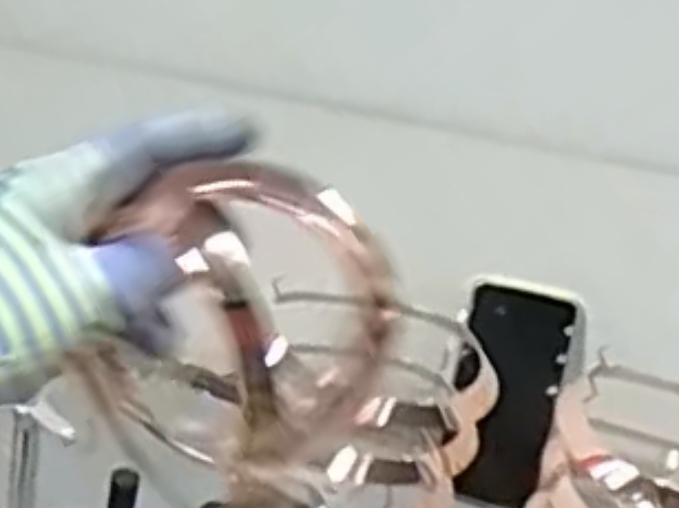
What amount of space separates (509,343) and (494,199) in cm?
10.9

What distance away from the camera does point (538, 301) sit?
953mm

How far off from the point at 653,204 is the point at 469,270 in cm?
14.0

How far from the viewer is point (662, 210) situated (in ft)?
3.063

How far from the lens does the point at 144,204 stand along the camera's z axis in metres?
0.428

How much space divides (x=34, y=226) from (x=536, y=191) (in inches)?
23.32

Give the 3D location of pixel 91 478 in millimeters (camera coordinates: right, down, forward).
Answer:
(-171, 155, 847)

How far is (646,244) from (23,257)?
2.048 feet

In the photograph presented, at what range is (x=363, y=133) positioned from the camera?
988 mm

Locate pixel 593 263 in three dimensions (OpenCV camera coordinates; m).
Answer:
(0.185, 0.007, 0.954)

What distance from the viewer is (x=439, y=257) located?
3.226 feet

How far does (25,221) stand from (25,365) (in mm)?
49

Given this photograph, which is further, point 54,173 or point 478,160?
point 478,160

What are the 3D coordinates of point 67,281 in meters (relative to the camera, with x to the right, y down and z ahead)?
(-0.091, 0.009, 0.412)

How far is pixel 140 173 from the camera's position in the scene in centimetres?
43.5

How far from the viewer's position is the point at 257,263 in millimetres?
605

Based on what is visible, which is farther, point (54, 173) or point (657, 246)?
point (657, 246)

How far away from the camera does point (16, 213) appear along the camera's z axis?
415 mm

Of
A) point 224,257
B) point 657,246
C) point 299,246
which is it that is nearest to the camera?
point 224,257

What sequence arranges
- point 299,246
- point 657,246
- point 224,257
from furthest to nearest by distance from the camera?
1. point 657,246
2. point 299,246
3. point 224,257

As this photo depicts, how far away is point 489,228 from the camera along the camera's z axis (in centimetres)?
96.7
